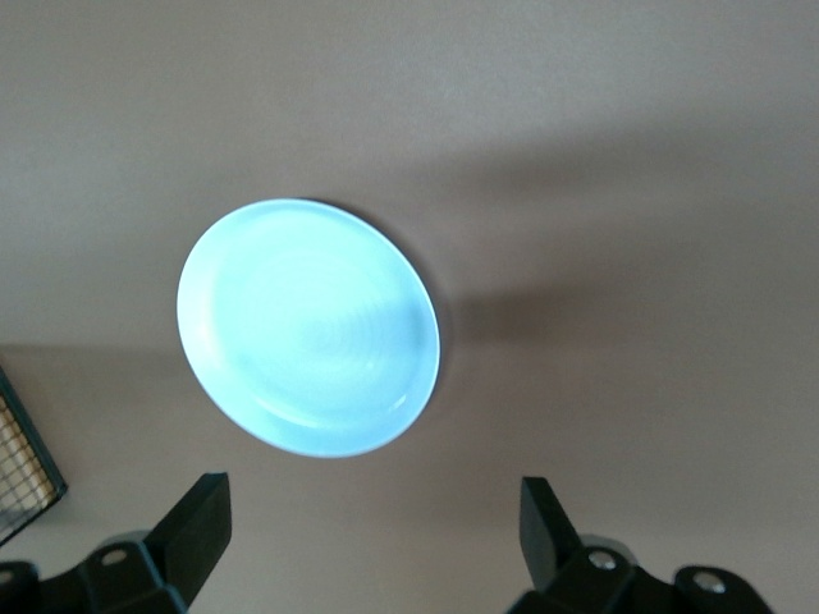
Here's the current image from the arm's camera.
- fingertip-to-light-blue plate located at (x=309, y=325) displacement (cm): 6.0 left, then 2.7 up, then 18.6 forward
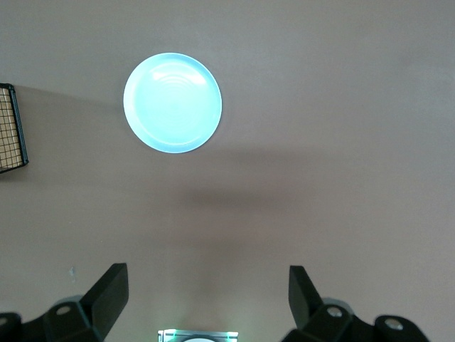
- fingertip-to-light-blue plate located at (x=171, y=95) displacement (cm): 9.7 left, then 16.3 up, then 39.0 forward
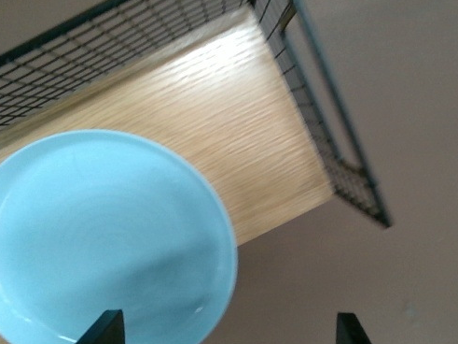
- fingertip-to-light-blue plate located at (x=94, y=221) displacement (cm): 9.9 left, then 3.0 up, then 8.4 forward
